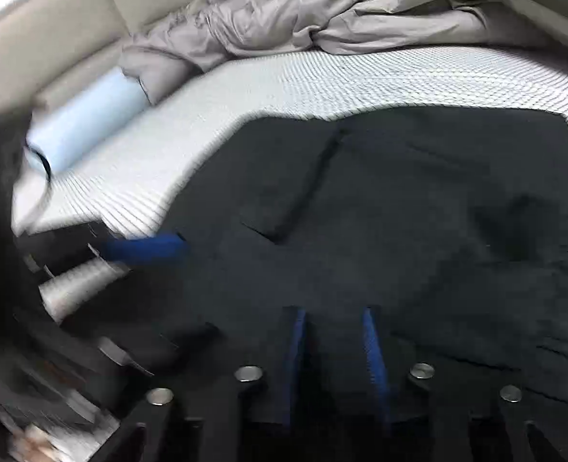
**Question:** Estimate the distance that separates the surface at (248, 44) and the surface at (519, 24). Answer in m. Answer in JSON.
**Answer:** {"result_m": 0.590}

**Question:** For this image, is the camera closer to the surface at (248, 44) or not, when compared with the surface at (288, 246)? Answer in JSON.
**Answer:** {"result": false}

**Question:** dist the surface at (370, 35) to the surface at (288, 246) (m)? Answer in JSON.
**Answer:** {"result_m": 0.488}

